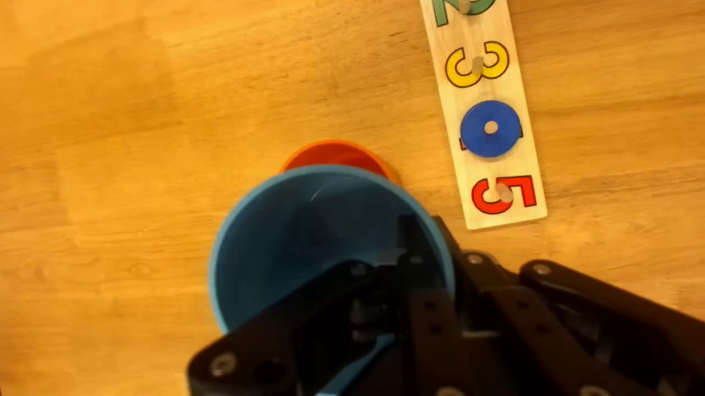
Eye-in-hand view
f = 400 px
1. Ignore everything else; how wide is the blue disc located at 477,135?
about 1.5 in
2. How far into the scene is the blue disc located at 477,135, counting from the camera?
about 10.7 in
